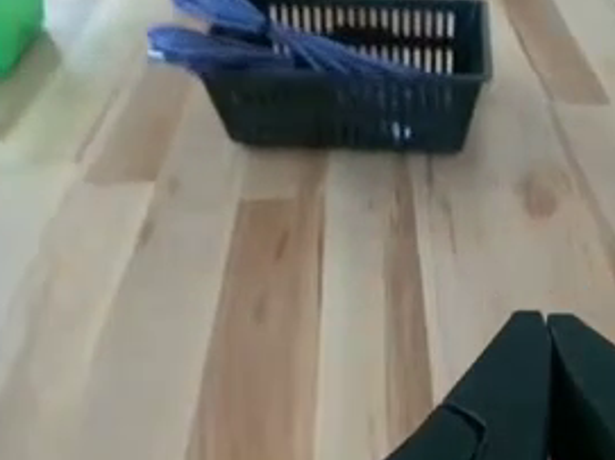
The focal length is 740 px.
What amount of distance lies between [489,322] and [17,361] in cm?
18.9

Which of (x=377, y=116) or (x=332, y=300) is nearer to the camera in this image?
(x=332, y=300)

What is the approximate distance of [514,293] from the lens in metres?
0.320

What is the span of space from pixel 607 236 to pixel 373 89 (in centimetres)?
14.2

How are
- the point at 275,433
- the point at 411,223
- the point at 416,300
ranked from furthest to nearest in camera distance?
the point at 411,223
the point at 416,300
the point at 275,433

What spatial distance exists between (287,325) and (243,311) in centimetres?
2.1

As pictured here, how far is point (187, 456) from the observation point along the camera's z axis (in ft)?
0.901

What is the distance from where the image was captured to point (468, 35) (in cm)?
45.6

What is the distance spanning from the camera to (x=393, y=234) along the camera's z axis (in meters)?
0.362

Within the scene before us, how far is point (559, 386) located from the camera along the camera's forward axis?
8.1cm

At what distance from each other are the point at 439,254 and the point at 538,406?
27.6 centimetres

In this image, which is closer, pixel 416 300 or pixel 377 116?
pixel 416 300

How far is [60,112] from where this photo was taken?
488 mm

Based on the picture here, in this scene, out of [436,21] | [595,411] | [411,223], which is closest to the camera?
[595,411]

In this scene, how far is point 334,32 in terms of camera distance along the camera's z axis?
0.478m

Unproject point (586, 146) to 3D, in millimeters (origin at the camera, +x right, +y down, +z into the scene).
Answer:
(162, -50, 409)

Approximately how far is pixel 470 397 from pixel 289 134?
354 mm

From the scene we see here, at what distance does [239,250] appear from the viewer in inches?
14.33

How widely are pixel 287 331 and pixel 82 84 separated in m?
0.274

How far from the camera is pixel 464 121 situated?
392 millimetres

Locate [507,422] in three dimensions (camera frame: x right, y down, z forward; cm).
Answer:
(1.9, 1.9, 6.9)

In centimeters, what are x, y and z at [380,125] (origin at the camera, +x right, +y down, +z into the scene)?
(4.0, -5.7, 40.6)

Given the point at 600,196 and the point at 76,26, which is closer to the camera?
the point at 600,196
